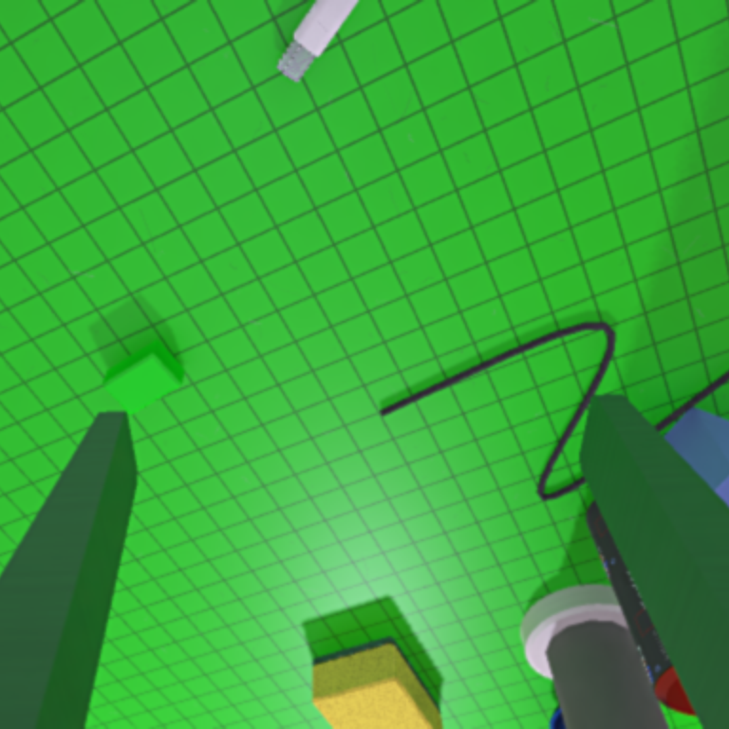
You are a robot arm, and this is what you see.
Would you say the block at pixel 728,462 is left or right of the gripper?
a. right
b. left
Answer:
a
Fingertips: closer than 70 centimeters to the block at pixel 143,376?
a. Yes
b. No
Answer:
a
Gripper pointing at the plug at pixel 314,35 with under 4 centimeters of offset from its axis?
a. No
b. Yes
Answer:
b
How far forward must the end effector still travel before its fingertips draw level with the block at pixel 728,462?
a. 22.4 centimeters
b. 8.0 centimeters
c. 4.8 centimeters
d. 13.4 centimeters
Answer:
a
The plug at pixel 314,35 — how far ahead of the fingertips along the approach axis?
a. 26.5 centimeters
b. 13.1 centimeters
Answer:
a
